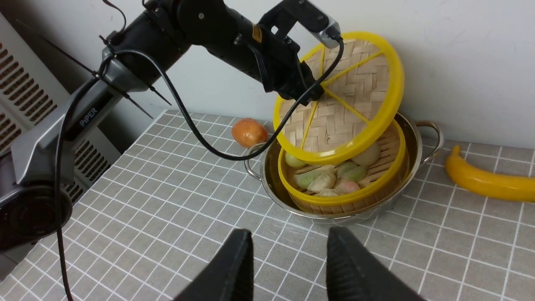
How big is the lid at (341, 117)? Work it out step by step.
Real span ≈ 20.9 cm
Edges: (312, 163), (389, 44)
Apparent span = √((389 − 312)² + (163 − 44)²) = 142 px
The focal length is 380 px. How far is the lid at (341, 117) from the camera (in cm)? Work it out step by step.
Depth = focal length × real span ÷ apparent span = 380 × 20.9 ÷ 142 = 55.9 cm
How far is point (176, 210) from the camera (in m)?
0.780
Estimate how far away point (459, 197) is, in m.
0.605
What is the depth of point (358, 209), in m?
0.586
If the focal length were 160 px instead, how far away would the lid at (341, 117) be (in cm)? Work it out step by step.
Depth = focal length × real span ÷ apparent span = 160 × 20.9 ÷ 142 = 23.5 cm
